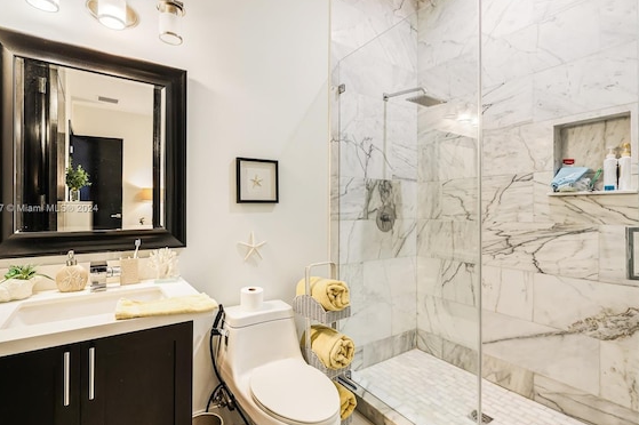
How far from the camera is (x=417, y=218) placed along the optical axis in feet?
7.56

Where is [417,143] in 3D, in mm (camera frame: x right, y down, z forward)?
(682, -481, 2256)

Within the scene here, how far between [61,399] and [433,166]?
82.1 inches

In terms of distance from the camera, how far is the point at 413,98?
7.74ft

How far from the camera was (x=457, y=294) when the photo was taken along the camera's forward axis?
1.94 metres

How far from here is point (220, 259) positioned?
71.1 inches

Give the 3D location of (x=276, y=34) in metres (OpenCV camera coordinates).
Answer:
(-0.27, -1.10, 2.00)

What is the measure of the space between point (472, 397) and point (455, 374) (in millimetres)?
250

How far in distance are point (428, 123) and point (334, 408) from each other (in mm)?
1760

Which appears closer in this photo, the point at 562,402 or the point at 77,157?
the point at 77,157

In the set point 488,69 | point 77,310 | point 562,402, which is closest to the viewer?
point 77,310

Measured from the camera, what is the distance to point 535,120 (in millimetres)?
2114

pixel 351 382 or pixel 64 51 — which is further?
pixel 351 382

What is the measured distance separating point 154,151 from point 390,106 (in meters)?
1.63

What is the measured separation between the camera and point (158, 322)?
114 cm

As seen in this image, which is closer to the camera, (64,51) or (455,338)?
(64,51)

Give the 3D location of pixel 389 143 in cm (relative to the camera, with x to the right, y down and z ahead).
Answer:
(51, -51, 237)

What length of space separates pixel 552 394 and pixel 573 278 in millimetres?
730

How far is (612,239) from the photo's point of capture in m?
1.81

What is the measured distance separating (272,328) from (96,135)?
1.28 metres

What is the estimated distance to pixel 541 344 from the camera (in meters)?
2.07

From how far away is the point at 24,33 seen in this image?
4.30ft

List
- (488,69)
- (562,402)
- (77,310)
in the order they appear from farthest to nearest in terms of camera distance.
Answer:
(488,69)
(562,402)
(77,310)
